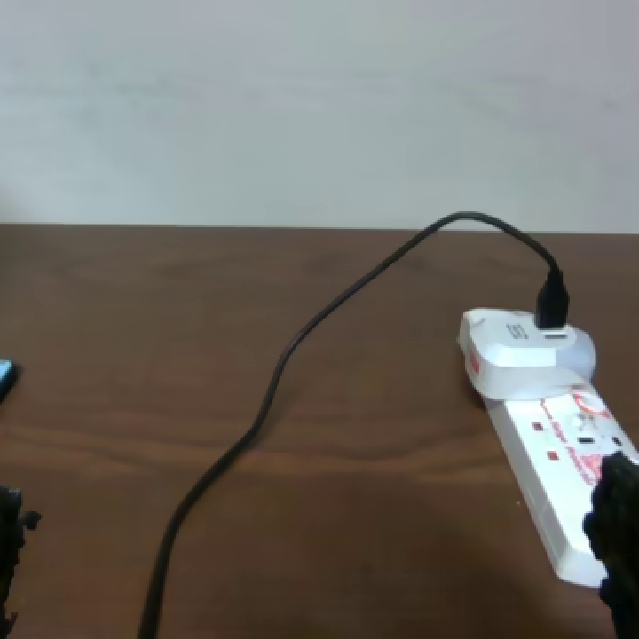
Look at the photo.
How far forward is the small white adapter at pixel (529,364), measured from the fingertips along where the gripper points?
21.8 cm
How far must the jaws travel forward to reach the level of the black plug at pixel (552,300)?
24.1 cm
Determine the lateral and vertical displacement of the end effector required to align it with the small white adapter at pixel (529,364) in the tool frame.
right 13.8 cm and down 9.1 cm
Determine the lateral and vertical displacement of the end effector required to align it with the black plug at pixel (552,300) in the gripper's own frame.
right 15.6 cm and down 6.1 cm
